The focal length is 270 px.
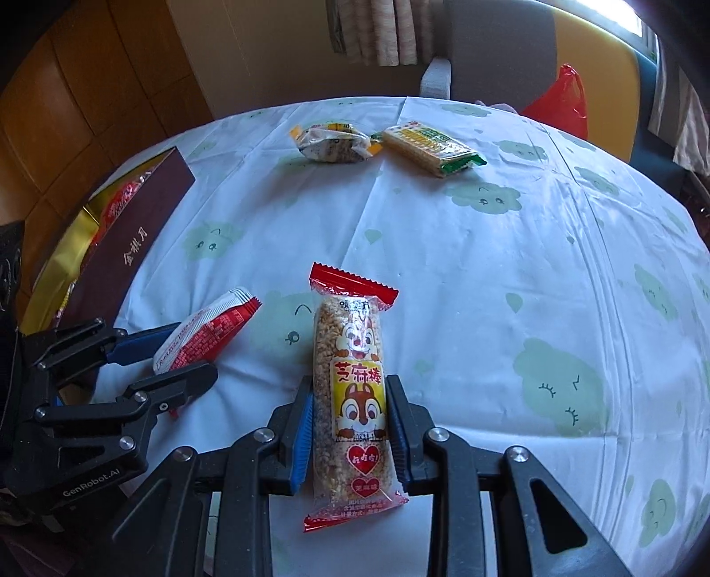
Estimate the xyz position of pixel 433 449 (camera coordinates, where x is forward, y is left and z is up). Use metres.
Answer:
(0.072, -0.026, -0.043)

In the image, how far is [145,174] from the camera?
216 mm

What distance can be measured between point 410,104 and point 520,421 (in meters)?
0.390

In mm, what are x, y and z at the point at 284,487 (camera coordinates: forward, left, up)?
(63, 18, -50)

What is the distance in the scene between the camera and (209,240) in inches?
8.04

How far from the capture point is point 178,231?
222mm

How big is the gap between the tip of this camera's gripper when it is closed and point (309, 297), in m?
0.058

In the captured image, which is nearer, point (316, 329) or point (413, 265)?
point (316, 329)

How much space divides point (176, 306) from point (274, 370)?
100 mm

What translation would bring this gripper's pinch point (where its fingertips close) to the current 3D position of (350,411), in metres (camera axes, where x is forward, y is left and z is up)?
(-0.032, 0.000, -0.002)

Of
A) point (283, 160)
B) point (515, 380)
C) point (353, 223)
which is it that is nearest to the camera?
point (515, 380)

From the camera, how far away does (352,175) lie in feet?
0.726

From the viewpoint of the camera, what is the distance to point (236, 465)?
0.061m

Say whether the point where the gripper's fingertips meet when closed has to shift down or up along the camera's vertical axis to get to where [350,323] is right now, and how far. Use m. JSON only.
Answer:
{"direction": "up", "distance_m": 0.031}

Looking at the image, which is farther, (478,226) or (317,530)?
(478,226)

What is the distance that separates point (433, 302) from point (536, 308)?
0.065 metres

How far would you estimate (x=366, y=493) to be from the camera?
8.5 cm

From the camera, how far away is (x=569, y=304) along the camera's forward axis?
12.9 centimetres

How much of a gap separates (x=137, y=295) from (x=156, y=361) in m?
0.095

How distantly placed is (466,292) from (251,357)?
12.7 cm

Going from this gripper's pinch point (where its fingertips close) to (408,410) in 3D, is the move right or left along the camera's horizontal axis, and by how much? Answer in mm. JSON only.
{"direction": "right", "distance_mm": 20}

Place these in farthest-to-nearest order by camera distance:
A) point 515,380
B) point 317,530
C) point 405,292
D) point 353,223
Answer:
point 353,223, point 405,292, point 515,380, point 317,530

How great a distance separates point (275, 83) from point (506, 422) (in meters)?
1.657

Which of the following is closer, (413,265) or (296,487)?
(296,487)

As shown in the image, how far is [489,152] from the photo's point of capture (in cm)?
21.8

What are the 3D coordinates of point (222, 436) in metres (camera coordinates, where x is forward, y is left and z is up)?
(0.122, 0.067, -0.067)

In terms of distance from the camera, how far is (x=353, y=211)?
0.640ft
